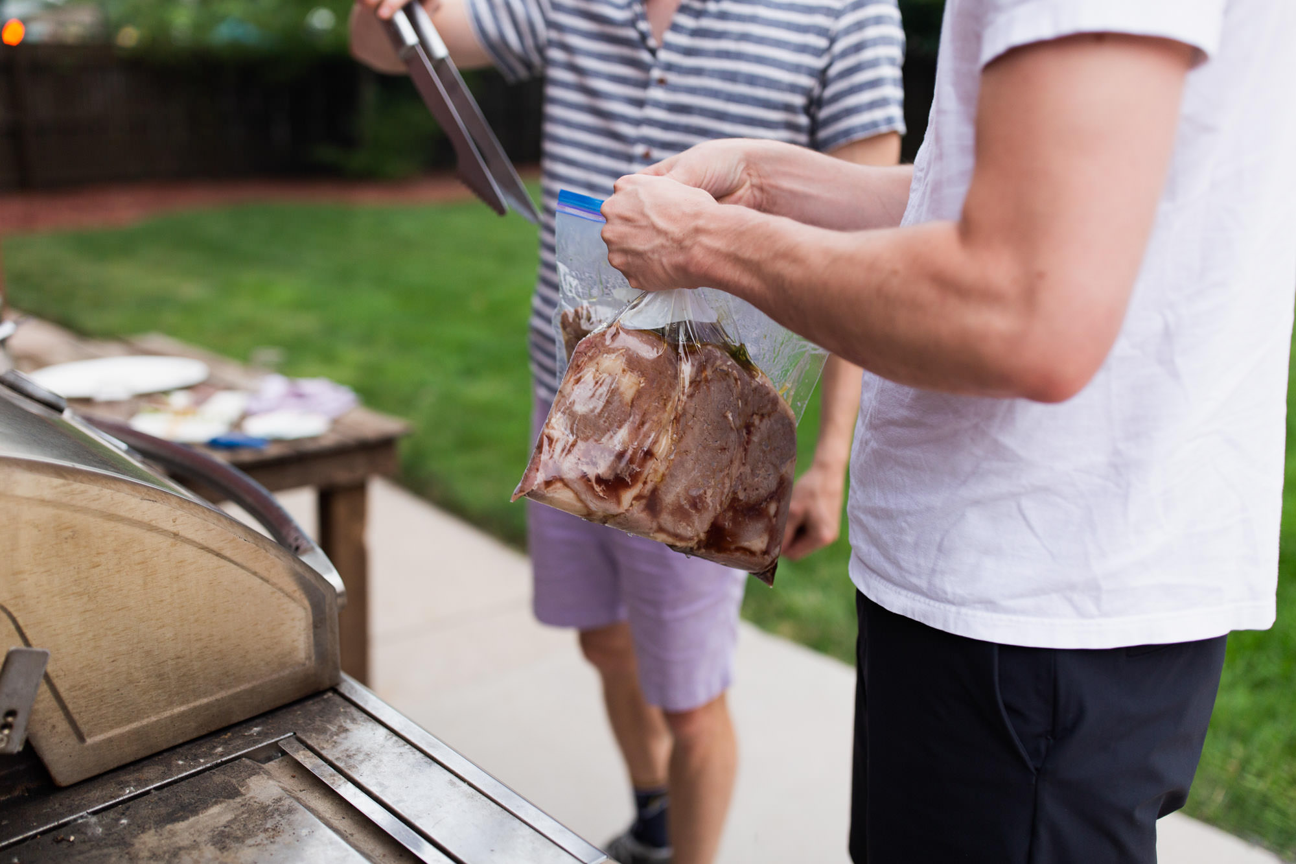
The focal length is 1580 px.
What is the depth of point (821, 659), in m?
2.539
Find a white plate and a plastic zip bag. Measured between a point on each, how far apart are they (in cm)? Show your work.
White plate: at (120, 376), depth ≈ 225.6 cm
Plastic zip bag: at (669, 409), depth ≈ 123.1 cm
Offset across the image ≈ 77.2 cm
Depth offset = 225.6 − 123.1 = 102.5 cm
Distance = √(offset across the image² + depth offset²) = √(77.2² + 102.5²) = 128.3 cm
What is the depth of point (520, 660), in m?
2.599
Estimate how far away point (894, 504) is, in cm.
121.1
